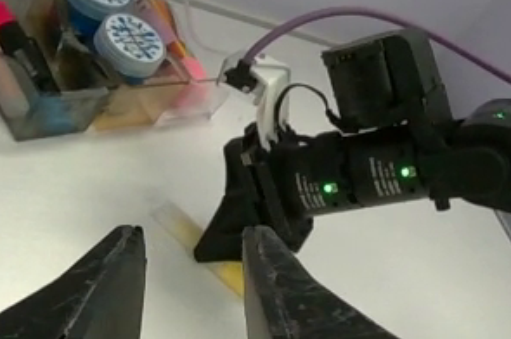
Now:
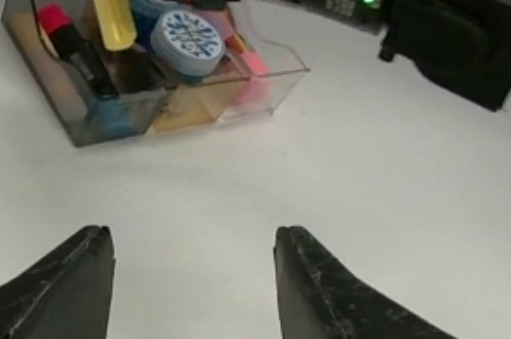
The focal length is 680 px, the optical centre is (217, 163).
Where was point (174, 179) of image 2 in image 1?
[112, 176]
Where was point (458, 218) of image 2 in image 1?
[382, 225]
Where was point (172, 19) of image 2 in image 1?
[116, 22]
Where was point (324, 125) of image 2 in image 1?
hidden
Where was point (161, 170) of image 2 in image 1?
[100, 167]
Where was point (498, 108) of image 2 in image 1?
moved
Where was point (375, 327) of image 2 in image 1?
on the gripper
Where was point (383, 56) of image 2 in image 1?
moved
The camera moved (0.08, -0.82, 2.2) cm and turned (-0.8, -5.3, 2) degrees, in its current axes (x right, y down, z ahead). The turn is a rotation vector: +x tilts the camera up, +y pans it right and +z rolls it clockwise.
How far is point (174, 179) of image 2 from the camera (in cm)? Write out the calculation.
In image 1: (112, 176)
Lens distortion: small
With the camera's turn undone = (112, 176) rotated by (0.8, 5.3, -2) degrees = (176, 169)
Disparity in y = 169 - 179 = -10 px
Pixels from centre = 169 - 163 = 6 px
Depth = (focal length * move down - pixels from centre * move ahead) / disparity = (680 * (-0.82) - 6 * 2.2) / (-10) = (-557.6 - 13.2) / (-10) = -570.8 / (-10) = 57.1 cm
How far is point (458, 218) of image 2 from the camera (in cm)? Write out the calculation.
In image 1: (382, 225)
Lens distortion: small
With the camera's turn undone = (382, 225) rotated by (0.8, 5.3, -2) degrees = (452, 210)
Disparity in y = 210 - 218 = -8 px, too small to triangulate
Depth ≈ 72.2 cm
